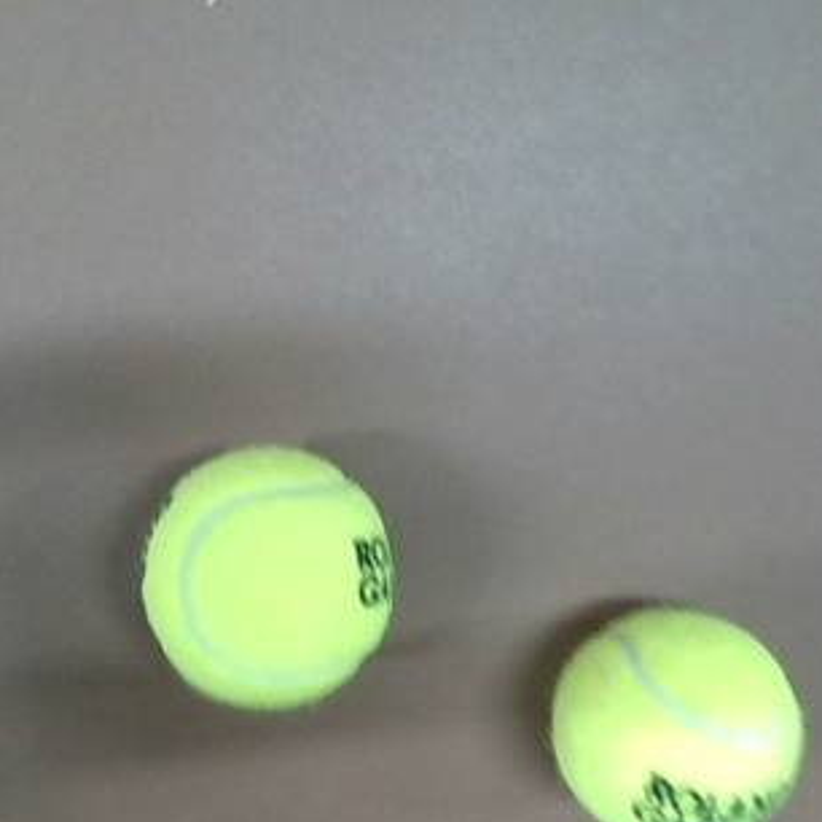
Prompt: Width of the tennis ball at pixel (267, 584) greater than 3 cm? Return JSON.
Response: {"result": true}

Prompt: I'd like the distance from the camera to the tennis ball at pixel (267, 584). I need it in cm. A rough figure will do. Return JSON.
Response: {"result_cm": 25}

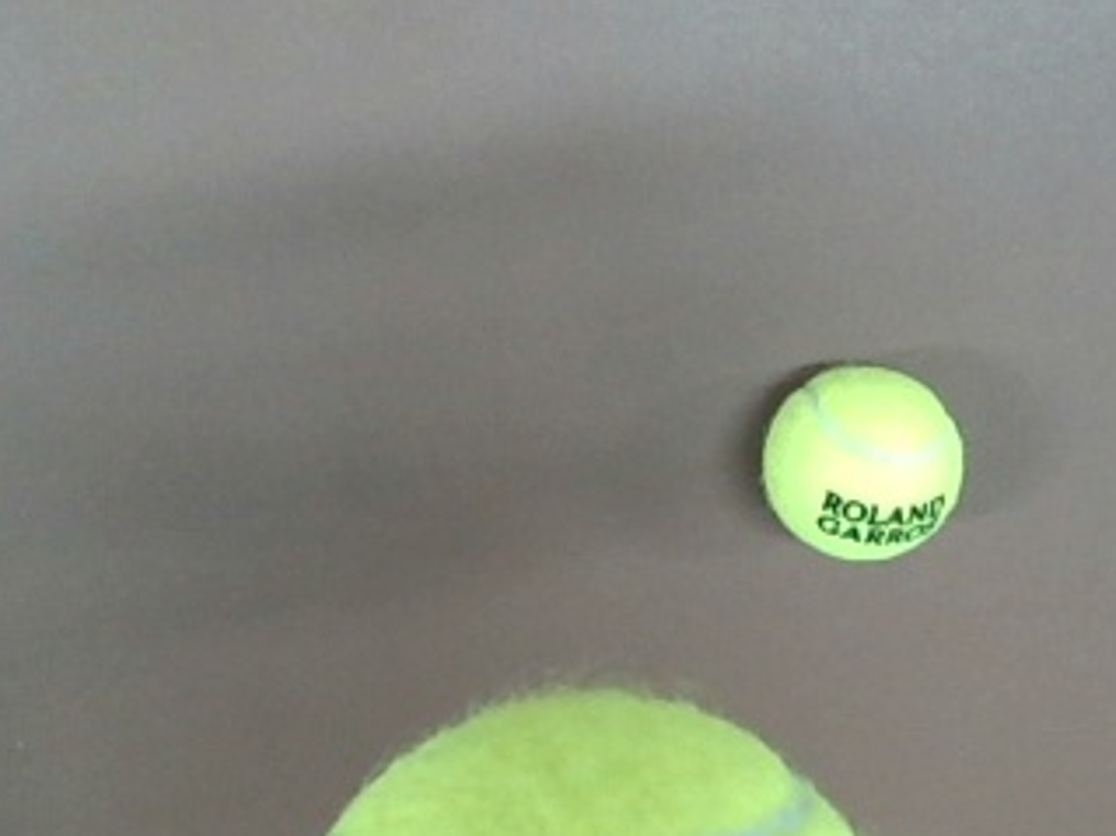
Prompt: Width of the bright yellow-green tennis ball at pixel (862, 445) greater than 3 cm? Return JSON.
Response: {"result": true}

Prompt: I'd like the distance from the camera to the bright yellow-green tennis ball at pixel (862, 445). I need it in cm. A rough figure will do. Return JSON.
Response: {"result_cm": 44}

